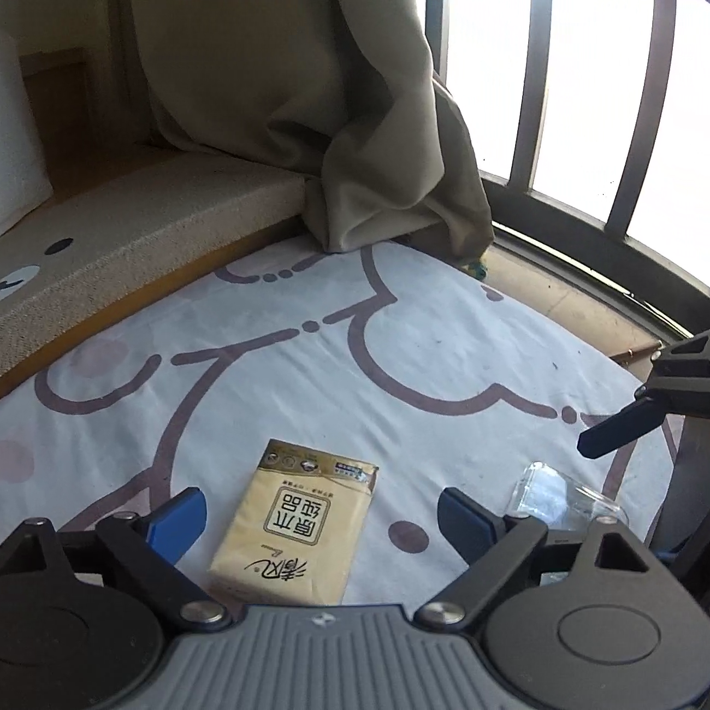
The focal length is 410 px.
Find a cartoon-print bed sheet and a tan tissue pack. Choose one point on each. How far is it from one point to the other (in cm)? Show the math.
Cartoon-print bed sheet: pixel (376, 353), depth: about 27.1 cm
Tan tissue pack: pixel (288, 545), depth: about 15.4 cm
Difference in the image plane: about 10.2 cm
Depth difference = 27.1 - 15.4 = 11.7 cm
Straight-line distance = sqrt(difference in the image plane^2 + depth difference^2) = sqrt(10.2^2 + 11.7^2) = 15.5 cm
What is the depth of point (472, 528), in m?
0.11
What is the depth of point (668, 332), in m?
0.36
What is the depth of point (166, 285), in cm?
31.2
